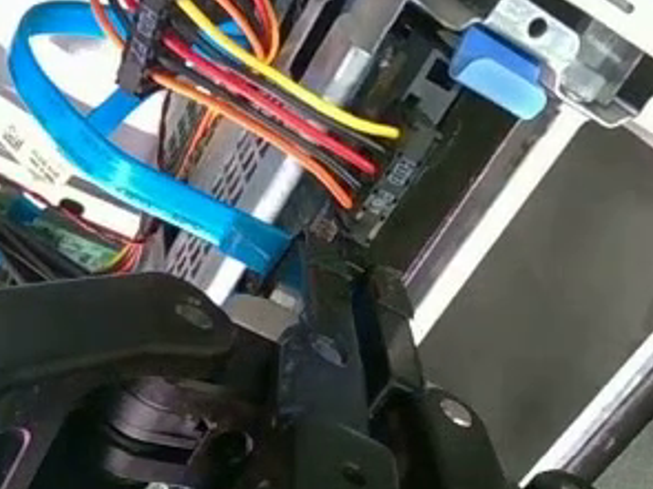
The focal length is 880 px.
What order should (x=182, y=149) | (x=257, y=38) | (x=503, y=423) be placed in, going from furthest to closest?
1. (x=182, y=149)
2. (x=503, y=423)
3. (x=257, y=38)

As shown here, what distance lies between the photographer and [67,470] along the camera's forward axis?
0.107 metres

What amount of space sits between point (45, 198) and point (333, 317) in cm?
14.8

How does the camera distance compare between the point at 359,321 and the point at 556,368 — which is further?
the point at 556,368

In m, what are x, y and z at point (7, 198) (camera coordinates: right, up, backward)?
(-0.094, 0.014, -0.257)

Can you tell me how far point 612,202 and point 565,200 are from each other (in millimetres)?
21

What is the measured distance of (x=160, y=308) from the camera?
10.9cm

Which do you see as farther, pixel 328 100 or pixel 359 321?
pixel 328 100

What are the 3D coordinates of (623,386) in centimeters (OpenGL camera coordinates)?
(6.1, -3.0, -18.2)

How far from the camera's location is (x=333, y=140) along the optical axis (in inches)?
6.18

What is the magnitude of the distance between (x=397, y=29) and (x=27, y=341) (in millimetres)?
97

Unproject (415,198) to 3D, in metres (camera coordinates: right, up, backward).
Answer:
(0.017, 0.008, -0.170)

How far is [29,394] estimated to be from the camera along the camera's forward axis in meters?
0.088

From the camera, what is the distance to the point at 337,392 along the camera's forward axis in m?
0.113

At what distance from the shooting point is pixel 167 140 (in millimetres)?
267

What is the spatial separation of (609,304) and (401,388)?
10.2cm

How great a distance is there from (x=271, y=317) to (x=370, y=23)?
64mm

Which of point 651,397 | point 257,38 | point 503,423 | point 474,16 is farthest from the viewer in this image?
point 503,423

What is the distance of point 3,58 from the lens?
29.3cm

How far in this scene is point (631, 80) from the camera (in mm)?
163

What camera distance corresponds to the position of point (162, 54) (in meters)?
0.156

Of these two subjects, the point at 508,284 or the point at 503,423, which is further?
the point at 508,284
